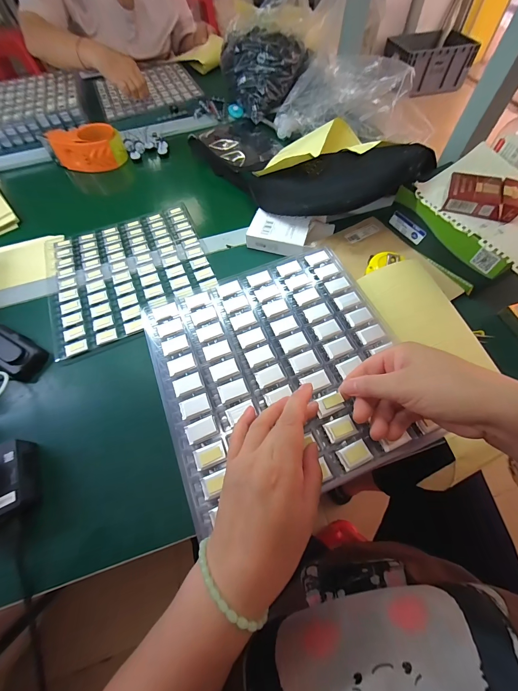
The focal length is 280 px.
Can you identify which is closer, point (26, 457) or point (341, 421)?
point (341, 421)

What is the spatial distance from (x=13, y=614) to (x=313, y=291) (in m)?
0.910

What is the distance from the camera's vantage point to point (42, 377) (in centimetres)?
38.8

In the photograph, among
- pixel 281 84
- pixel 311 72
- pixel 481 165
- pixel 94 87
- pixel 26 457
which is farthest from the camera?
pixel 94 87

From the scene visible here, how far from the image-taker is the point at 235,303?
13.84 inches

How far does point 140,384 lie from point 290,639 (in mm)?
325

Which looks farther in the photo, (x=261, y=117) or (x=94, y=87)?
(x=94, y=87)

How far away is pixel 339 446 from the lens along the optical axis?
27.1 centimetres

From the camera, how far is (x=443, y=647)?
0.196 m

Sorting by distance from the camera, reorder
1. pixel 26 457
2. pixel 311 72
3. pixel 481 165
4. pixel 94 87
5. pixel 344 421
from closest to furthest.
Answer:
1. pixel 344 421
2. pixel 26 457
3. pixel 481 165
4. pixel 311 72
5. pixel 94 87

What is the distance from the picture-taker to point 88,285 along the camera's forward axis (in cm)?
45.7

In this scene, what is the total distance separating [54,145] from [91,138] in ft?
0.267

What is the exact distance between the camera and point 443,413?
212mm

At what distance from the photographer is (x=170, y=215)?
0.533 m

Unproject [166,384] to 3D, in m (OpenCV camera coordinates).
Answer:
(-0.101, 0.042, 0.306)

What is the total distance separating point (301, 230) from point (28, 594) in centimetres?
56.0

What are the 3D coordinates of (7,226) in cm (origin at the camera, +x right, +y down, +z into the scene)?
(-47.8, -22.7, 53.1)

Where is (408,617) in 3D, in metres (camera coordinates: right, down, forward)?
(0.116, 0.211, 0.216)

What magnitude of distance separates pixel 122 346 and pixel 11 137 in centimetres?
68.0

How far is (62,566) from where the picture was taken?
0.953 feet

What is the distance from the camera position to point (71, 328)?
1.372ft

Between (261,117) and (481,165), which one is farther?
(261,117)

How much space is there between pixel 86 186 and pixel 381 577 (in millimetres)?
942
